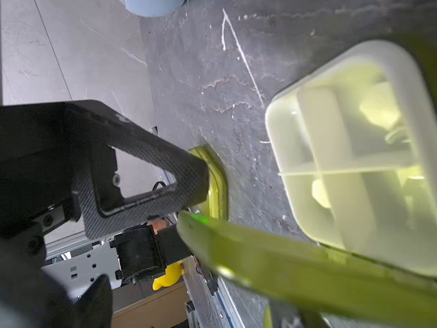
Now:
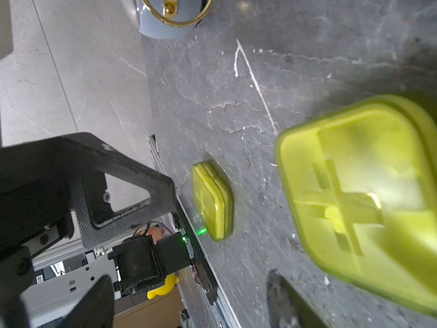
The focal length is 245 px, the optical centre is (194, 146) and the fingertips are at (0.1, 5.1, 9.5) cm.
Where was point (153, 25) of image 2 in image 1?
[140, 1]
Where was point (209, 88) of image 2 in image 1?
[200, 67]
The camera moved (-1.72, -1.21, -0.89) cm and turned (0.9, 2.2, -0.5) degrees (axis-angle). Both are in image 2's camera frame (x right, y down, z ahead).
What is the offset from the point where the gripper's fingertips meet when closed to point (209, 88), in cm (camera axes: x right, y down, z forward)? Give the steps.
Match in image 1: (200, 67)
Lens distortion: small
Corrected for the turn = (200, 67) rotated by (-0.9, -2.2, 0.5) degrees = (191, 71)
Shift in x = 191 - 209 = -18 px
Pixels from centre = 191 - 194 = -3 px
Depth = (focal length × move right - pixels from centre × move ahead) / shift = (245 × (-1.72) - (-3) × (-0.89)) / (-18) = (-421.4 - 2.67) / (-18) = -424.07 / (-18) = 23.6 cm
Right of the camera ≈ 1.4 cm
Down from the camera ≈ -5.2 cm
From the fingertips = (right, down, depth) - fingertips = (1.4, -5.2, 23.6) - (0.1, 5.1, 9.5) = (1.3, -10.3, 14.1) cm
If I closed now, would that point be between the fingertips? no
